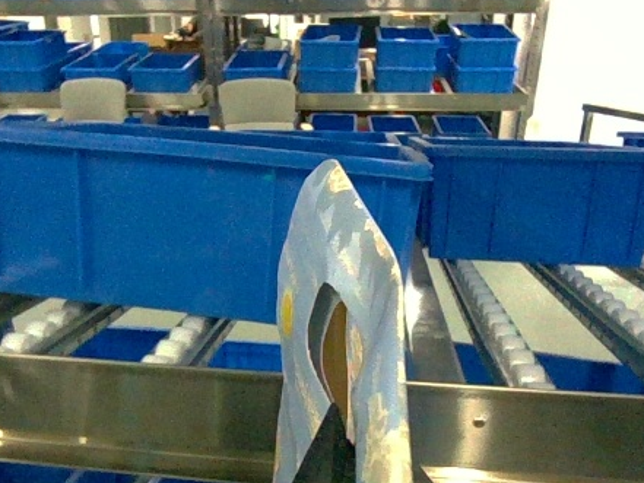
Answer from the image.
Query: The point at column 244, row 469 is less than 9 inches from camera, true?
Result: No
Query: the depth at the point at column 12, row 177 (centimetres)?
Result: 56.8
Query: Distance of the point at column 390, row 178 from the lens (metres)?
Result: 0.520
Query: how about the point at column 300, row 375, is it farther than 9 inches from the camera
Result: No
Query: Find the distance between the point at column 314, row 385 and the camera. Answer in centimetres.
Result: 12.1
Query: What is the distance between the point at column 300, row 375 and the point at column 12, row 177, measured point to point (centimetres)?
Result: 53.6
